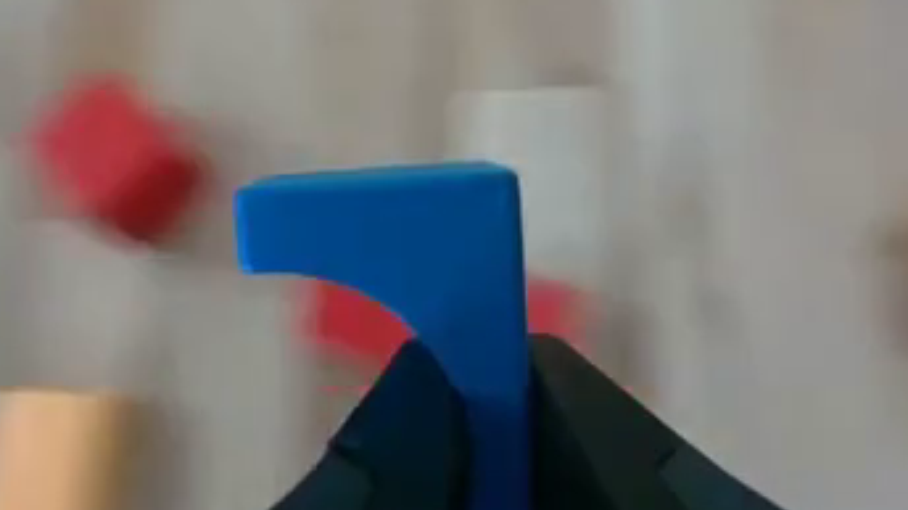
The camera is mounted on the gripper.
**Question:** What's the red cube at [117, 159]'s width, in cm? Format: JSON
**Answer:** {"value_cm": 4.0}

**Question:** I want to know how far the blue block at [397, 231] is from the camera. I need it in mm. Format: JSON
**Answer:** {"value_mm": 85}

